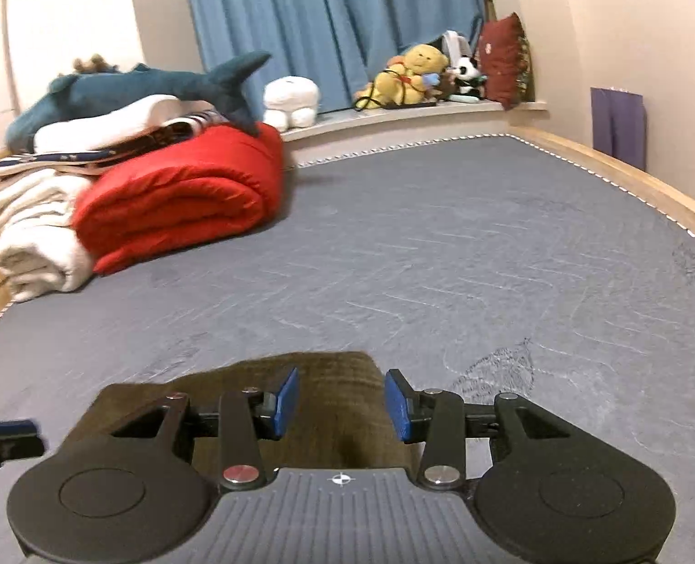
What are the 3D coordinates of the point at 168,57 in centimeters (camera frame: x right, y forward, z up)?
(-79.8, 112.7, 102.1)

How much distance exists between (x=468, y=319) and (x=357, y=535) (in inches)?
14.19

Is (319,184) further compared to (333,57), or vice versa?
(333,57)

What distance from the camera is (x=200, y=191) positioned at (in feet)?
2.260

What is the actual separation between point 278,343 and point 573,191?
0.683 m

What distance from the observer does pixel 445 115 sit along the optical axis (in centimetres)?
114.9

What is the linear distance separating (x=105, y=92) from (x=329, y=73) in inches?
47.80

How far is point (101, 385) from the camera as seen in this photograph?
15.73 inches

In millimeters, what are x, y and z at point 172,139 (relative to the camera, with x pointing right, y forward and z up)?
(-461, 762, 383)

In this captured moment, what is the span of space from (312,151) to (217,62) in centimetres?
99.5

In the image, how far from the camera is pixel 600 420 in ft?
0.716

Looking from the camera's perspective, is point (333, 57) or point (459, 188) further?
point (333, 57)

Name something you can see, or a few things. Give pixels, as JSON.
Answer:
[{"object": "pants", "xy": [328, 377]}]

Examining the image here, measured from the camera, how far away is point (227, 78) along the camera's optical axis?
72.5 centimetres

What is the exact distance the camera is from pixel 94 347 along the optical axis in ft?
1.625

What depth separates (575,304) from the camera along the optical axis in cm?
34.6

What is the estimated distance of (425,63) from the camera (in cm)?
116.8
